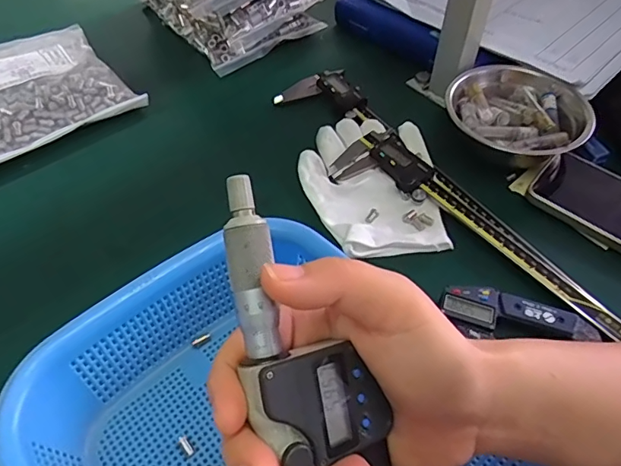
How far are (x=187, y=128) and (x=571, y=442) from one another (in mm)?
432

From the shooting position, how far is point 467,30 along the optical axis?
0.445 m

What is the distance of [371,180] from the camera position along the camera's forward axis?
436mm

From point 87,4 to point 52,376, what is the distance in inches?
24.56

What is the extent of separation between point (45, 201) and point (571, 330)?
445 millimetres

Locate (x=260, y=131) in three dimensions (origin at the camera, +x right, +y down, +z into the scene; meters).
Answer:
(-0.051, -0.104, 0.495)

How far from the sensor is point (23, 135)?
0.460 m

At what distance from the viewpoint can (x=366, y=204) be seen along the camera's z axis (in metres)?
0.422

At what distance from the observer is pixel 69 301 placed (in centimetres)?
39.1

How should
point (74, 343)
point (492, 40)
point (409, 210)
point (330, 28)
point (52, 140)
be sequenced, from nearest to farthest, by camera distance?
point (74, 343)
point (409, 210)
point (52, 140)
point (492, 40)
point (330, 28)

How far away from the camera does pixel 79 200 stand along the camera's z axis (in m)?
0.441

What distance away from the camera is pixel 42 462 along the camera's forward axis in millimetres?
253

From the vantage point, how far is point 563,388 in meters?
0.199

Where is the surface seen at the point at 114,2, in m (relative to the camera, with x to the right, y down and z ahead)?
(-0.286, -0.337, 0.697)

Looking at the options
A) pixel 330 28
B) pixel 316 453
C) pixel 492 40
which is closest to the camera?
pixel 316 453

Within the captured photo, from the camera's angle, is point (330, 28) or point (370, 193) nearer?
point (370, 193)

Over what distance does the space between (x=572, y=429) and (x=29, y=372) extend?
0.858ft

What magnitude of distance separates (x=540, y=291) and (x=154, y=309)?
27.7 centimetres

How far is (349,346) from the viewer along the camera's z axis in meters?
0.190

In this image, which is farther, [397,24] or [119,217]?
[397,24]

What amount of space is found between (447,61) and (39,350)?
0.431 metres

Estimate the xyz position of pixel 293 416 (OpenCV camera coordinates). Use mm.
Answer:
(-6, 63, 172)

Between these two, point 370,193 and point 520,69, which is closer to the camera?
point 370,193
